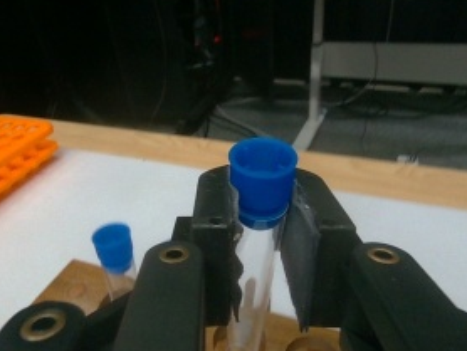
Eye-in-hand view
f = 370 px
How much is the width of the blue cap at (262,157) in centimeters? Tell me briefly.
About 1.3 centimetres across.
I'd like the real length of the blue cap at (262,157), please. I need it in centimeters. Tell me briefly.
Around 2.0 centimetres long.
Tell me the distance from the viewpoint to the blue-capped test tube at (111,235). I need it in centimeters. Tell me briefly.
Estimated at 15.7 centimetres.
